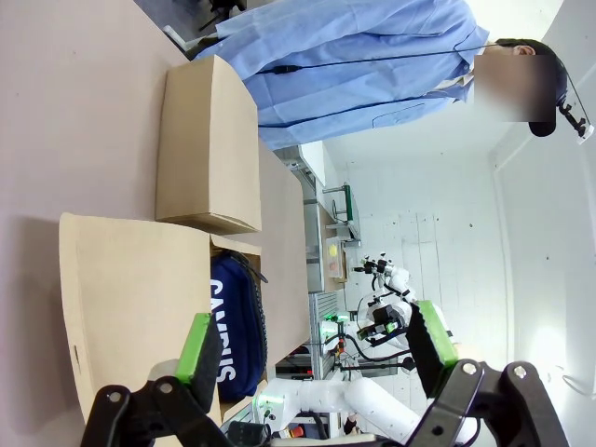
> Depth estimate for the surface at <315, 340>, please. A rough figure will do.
79 inches from the camera.
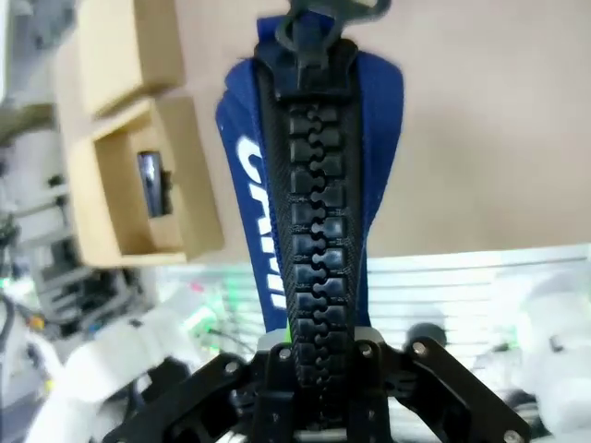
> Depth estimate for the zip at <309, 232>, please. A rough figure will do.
3 inches from the camera.
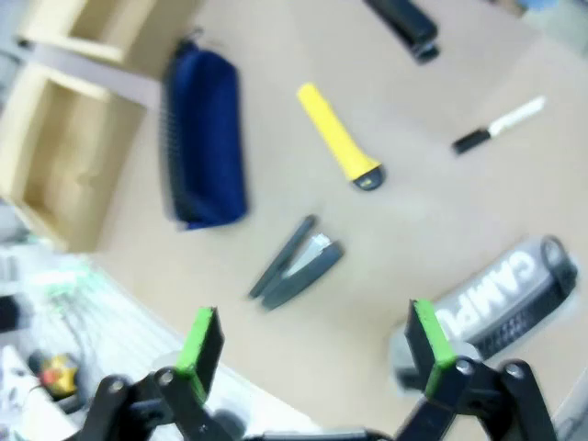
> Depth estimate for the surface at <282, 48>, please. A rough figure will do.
16 inches from the camera.
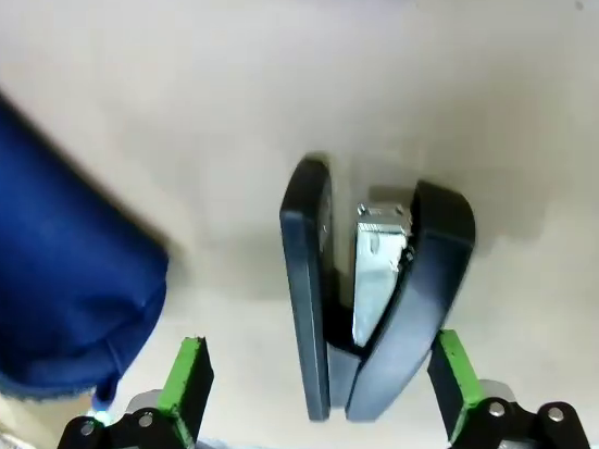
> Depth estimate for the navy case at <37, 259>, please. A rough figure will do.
5 inches from the camera.
